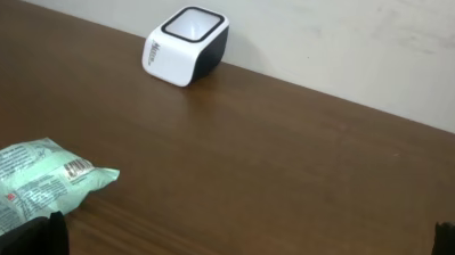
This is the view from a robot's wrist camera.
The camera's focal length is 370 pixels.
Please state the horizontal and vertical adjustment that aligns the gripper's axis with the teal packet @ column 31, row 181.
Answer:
15.9 centimeters left; 9.5 centimeters down
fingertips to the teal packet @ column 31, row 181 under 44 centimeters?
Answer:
yes
